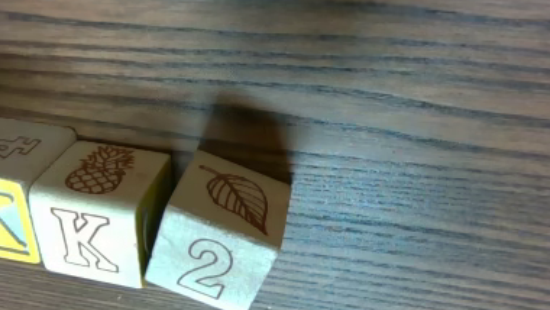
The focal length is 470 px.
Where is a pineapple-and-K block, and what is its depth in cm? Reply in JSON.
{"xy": [100, 191], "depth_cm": 12.2}
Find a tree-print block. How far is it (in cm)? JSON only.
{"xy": [222, 226], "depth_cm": 11.5}
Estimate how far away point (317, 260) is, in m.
0.154
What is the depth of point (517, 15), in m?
0.102
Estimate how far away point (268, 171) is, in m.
0.138
